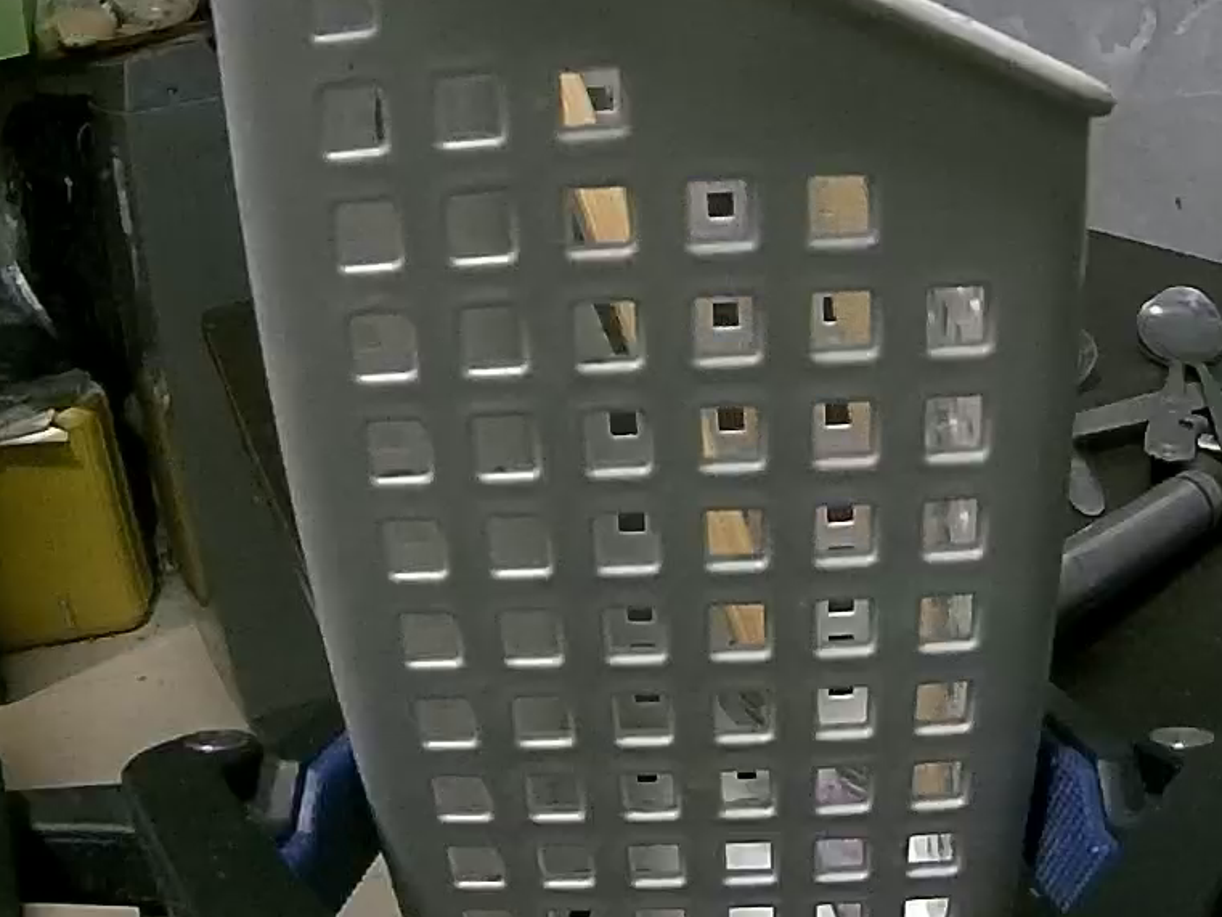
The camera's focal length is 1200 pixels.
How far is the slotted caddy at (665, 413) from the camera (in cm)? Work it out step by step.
Real span ≈ 6.4 cm
Edges: (270, 371), (1065, 456)
Apparent span = √((1065 − 270)² + (456 − 371)²) = 800 px
Depth = focal length × real span ÷ apparent span = 1200 × 6.4 ÷ 800 = 9.6 cm
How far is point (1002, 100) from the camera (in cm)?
8.4
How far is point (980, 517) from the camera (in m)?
0.096
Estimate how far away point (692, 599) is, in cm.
9.9
